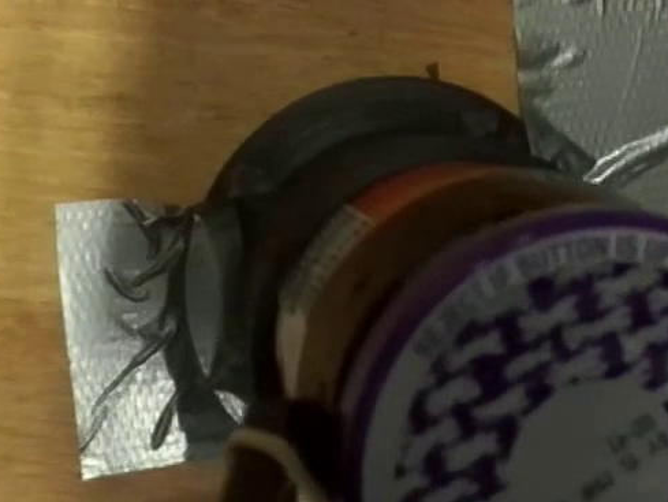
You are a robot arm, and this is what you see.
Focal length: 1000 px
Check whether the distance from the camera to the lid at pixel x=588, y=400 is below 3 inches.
No.
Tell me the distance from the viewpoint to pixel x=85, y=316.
Roughly 9.8 inches.
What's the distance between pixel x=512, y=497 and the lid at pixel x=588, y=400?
Roughly 0.7 inches.
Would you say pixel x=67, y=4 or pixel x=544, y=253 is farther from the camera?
Pixel x=67, y=4.
